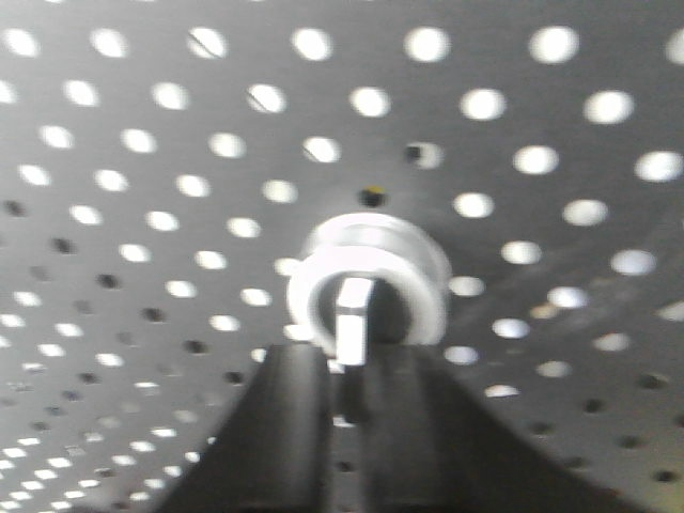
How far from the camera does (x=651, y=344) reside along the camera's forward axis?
0.429 ft

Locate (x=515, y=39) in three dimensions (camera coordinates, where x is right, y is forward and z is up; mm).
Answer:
(36, 109, 41)

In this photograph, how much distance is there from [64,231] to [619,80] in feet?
0.481

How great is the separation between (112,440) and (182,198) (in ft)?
0.386

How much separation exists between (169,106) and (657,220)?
0.115 metres

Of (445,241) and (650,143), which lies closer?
(650,143)

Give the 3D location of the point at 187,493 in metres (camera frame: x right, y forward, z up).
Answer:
(-0.018, 0.063, -0.030)

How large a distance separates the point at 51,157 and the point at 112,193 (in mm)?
18

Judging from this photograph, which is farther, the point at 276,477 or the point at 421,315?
the point at 421,315

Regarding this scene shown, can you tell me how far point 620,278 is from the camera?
12.0 cm

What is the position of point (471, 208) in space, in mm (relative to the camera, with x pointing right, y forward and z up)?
(32, 131, 8)

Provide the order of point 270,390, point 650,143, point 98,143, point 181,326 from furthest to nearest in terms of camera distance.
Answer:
point 181,326
point 98,143
point 650,143
point 270,390

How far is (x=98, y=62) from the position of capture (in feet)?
0.418

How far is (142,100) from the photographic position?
0.130 metres

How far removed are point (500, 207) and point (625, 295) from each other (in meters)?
0.034

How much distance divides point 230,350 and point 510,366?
0.083m

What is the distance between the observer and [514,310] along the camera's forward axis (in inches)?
5.64

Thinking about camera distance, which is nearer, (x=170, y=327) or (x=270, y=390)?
(x=270, y=390)

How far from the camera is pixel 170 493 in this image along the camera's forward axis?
0.215ft

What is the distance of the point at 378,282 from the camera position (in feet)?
0.400

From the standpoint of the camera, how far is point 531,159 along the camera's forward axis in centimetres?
12.1

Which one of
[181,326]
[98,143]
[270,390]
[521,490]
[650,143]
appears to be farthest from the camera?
[181,326]

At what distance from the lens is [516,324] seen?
0.474 feet
